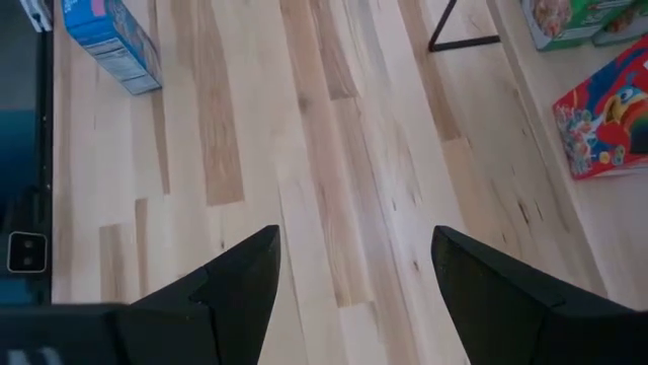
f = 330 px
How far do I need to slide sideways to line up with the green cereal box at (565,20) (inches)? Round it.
Right by 7 in.

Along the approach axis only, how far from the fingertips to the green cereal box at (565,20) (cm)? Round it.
20 cm.

